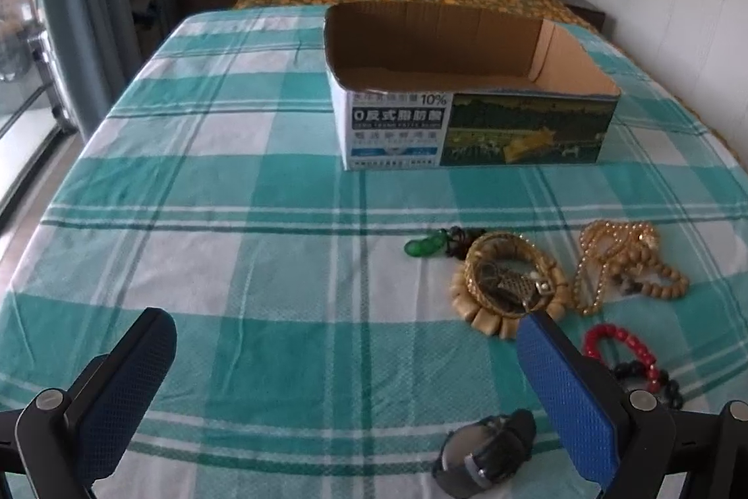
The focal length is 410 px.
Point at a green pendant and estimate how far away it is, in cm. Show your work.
Location: (433, 243)
Endpoints: (406, 253), (446, 239)
Size in the image = √((446 − 406)² + (253 − 239)²) = 42 px
True size ≈ 3.2 cm
Depth = focal length × true size ÷ size in the image = 410 × 3.2 ÷ 42 = 31.2 cm
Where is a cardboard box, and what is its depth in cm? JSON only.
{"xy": [462, 106], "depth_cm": 32.0}
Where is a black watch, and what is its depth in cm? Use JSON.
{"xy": [480, 454], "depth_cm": 13.4}
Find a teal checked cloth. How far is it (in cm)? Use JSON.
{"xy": [272, 484], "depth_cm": 17.1}
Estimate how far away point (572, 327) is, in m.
0.24
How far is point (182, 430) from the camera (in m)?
0.19
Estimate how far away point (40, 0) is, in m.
1.17
